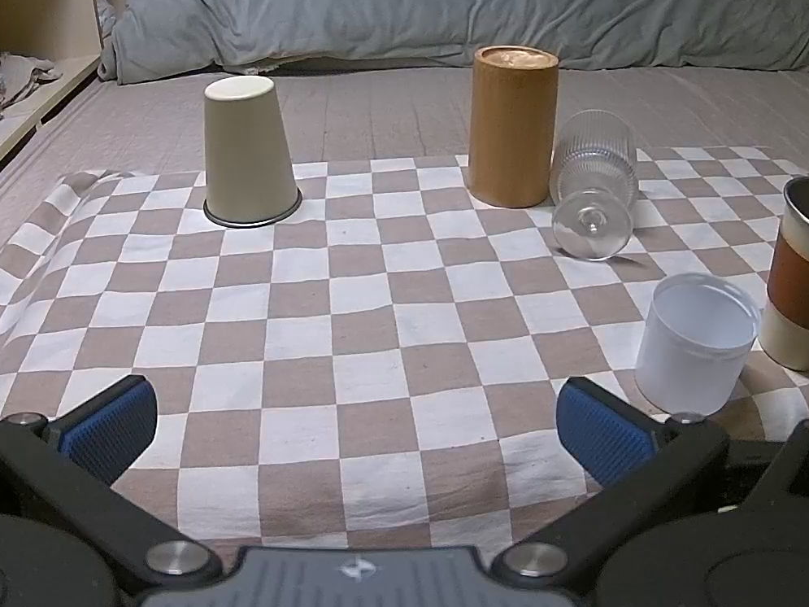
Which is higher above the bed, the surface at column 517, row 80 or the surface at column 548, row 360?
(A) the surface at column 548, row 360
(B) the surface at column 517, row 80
B
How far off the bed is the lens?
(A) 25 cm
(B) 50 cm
A
